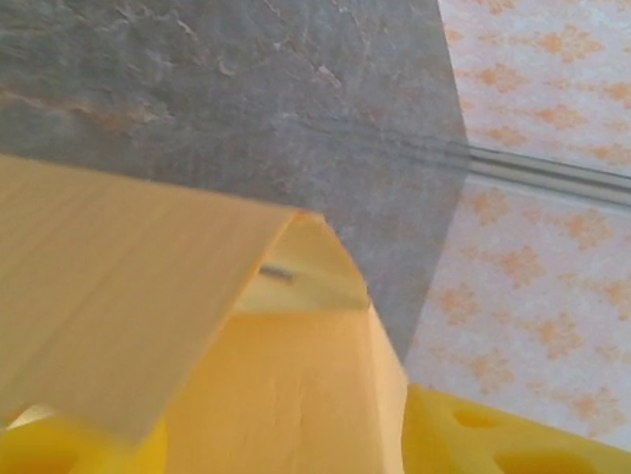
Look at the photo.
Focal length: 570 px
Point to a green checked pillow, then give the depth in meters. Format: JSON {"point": null, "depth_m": null}
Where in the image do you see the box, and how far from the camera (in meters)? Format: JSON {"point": [283, 386], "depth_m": 0.104}
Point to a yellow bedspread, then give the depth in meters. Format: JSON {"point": null, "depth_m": null}
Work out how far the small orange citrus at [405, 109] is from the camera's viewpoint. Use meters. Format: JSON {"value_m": null}
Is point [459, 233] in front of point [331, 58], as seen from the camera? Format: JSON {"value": false}
